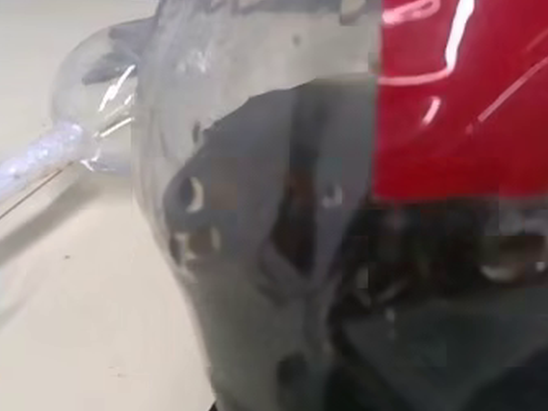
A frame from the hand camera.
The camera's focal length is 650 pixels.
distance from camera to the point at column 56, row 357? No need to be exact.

9 inches

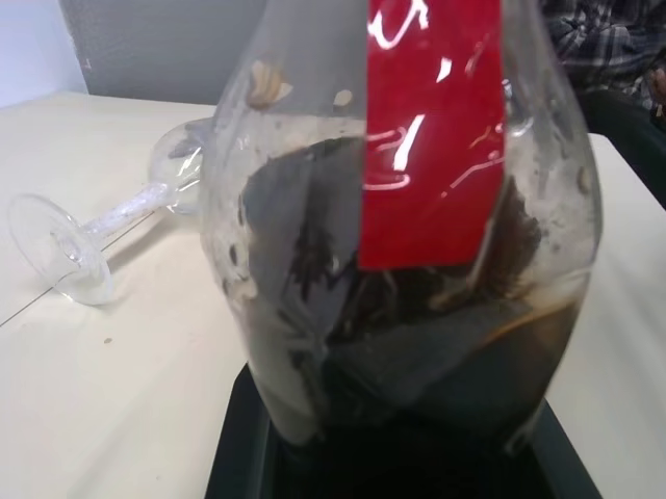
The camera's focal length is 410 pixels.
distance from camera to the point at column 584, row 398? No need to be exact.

7 inches

